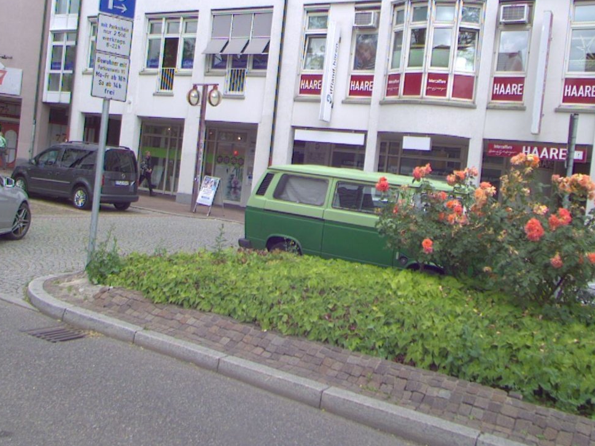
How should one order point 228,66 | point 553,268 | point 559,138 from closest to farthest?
point 553,268
point 559,138
point 228,66

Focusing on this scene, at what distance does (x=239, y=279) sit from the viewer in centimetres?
620

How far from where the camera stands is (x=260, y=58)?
24.8 metres

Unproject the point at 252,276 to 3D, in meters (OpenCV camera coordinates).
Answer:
(-0.48, 0.53, 6.32)

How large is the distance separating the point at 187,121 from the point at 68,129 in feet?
38.6

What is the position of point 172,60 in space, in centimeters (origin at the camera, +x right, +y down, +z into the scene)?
(-525, -658, 2508)

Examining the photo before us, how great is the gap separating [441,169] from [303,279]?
18687 mm

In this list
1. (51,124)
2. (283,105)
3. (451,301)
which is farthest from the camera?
(51,124)

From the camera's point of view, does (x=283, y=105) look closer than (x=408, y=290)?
No

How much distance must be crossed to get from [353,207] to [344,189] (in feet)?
1.13

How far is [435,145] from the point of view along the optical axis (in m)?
20.2

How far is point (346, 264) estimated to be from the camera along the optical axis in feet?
26.0

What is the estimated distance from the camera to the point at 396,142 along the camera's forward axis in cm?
2093

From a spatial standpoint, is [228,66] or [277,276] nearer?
[277,276]

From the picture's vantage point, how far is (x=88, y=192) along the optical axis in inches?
666

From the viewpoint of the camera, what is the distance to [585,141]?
15.5m

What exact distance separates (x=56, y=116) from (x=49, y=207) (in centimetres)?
1607

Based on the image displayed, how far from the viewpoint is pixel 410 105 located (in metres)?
17.3

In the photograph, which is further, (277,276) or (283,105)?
(283,105)

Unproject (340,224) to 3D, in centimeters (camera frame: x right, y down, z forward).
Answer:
(68, 1, 962)

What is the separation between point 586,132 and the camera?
15491 mm

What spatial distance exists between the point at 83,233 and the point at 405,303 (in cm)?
898

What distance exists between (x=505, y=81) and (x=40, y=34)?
70.3 ft
